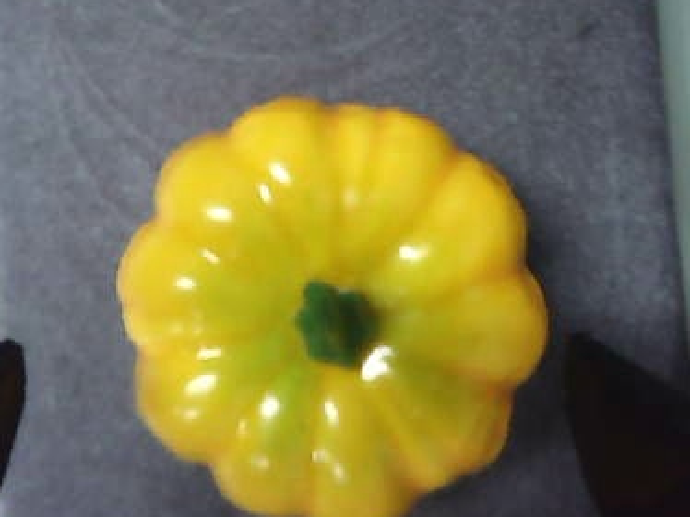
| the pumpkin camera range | 5.4 inches |
